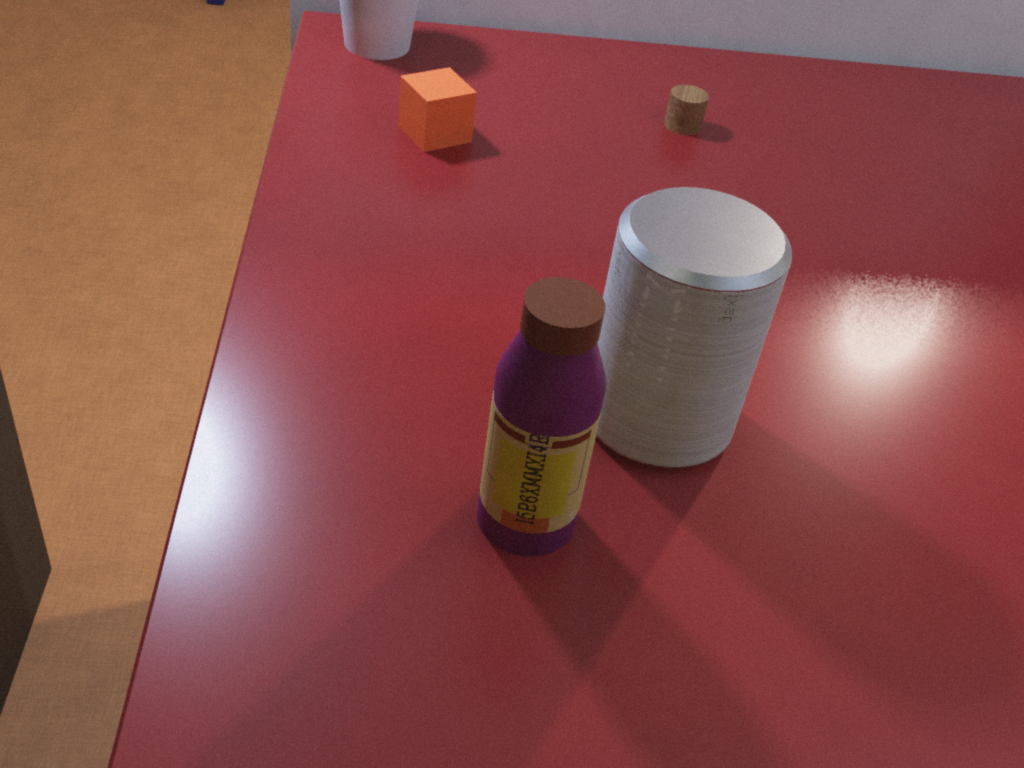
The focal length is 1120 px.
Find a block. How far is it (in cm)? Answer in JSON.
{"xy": [436, 109], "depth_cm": 68.9}
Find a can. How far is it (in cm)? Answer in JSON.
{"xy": [686, 322], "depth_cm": 45.7}
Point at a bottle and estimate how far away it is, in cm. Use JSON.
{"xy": [543, 420], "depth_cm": 41.8}
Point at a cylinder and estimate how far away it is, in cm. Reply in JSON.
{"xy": [686, 109], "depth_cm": 74.7}
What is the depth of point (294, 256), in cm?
60.8
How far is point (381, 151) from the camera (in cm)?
70.0
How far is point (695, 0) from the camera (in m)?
0.85
